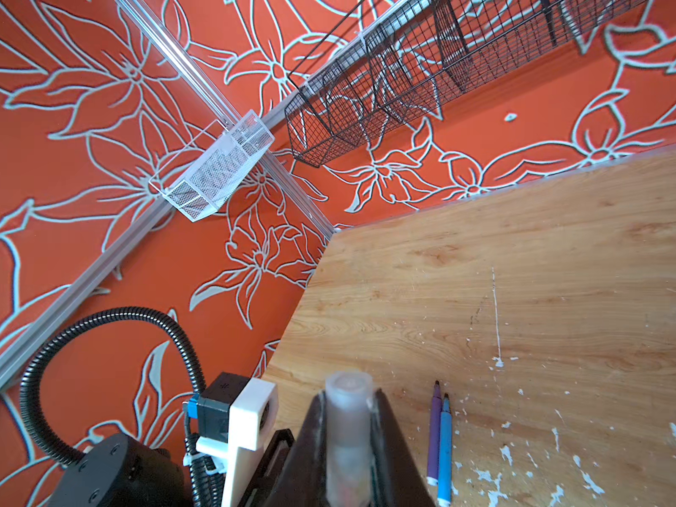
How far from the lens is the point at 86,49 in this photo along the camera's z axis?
2.007ft

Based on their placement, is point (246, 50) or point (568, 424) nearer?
point (568, 424)

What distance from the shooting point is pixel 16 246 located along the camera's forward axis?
515mm

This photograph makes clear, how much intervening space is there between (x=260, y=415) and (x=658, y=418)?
1.289 ft

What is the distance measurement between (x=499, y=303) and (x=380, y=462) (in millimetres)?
474

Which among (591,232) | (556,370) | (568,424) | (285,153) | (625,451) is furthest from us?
(285,153)

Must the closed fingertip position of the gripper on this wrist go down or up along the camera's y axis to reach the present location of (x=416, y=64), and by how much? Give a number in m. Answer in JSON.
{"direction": "up", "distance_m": 0.383}

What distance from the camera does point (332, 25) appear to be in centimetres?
53.7

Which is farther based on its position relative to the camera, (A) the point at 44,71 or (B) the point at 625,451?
(A) the point at 44,71

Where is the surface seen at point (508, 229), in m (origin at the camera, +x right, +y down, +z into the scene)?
(0.332, -0.045, 0.537)

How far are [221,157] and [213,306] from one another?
1.126 ft

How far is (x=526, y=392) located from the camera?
1.199 feet

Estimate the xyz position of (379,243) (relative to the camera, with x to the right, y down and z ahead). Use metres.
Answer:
(0.115, -0.027, 0.784)

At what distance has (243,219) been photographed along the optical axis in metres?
0.817

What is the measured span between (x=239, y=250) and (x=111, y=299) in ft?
0.953

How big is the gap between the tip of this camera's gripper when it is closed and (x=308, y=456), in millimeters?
30

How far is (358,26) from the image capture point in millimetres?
518

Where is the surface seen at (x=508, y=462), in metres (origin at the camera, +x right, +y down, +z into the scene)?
(0.205, 0.233, 0.337)

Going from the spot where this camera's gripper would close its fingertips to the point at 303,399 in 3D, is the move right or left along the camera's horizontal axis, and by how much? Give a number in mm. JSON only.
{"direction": "left", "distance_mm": 73}

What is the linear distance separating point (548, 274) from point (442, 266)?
0.618 ft

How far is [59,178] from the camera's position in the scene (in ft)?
1.840

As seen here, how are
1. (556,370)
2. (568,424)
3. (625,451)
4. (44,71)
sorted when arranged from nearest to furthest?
(625,451) < (568,424) < (556,370) < (44,71)

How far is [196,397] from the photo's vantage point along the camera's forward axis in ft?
0.695

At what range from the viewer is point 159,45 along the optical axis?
27.81 inches

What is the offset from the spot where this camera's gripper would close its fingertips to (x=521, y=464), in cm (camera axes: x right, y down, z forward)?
(21.1, 18.2, 23.2)

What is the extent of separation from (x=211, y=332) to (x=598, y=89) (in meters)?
0.902

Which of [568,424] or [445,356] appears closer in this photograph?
[568,424]
